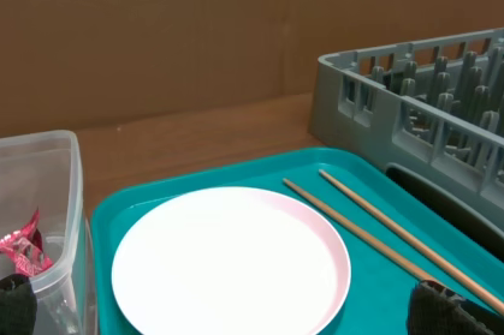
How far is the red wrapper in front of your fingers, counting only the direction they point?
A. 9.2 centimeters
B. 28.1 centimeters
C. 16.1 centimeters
C
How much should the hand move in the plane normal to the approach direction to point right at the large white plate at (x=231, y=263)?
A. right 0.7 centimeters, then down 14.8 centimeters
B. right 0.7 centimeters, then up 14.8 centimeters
A
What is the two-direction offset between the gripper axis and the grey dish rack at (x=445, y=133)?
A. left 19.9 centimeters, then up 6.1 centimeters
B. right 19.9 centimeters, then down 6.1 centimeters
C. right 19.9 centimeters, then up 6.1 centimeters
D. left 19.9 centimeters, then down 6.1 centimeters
B
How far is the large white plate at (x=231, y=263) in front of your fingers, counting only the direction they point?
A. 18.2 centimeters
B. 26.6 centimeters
A
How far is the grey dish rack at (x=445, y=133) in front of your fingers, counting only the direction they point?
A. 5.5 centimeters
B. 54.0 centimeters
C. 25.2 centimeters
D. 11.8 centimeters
C
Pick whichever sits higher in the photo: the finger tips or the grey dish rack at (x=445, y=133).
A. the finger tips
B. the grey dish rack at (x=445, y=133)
B
